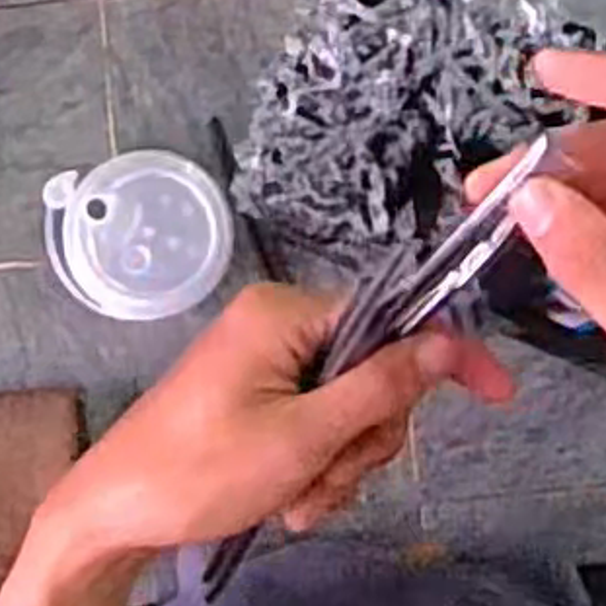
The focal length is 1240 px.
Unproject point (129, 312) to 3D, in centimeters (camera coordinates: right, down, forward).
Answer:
(-9.4, 0.5, 66.5)

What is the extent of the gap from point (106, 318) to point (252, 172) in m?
0.225

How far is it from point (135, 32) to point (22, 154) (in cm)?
9.5

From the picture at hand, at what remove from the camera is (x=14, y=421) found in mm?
669

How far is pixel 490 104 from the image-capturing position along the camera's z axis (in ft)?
1.565

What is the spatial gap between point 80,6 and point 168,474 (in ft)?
1.253

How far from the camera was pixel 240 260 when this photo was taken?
68.1 cm

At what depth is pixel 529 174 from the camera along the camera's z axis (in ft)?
1.190

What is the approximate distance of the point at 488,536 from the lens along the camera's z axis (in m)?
0.685

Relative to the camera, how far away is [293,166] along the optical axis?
0.475 m

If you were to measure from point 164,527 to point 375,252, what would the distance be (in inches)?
5.47

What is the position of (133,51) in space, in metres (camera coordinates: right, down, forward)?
(-0.097, -0.143, 0.699)

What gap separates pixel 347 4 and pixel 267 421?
177 mm

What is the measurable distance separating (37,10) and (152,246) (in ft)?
0.517

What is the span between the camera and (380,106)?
1.570 ft

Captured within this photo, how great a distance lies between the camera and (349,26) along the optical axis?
480mm

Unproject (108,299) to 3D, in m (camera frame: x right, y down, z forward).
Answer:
(-0.105, -0.002, 0.664)

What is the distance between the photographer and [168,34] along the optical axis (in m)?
0.702
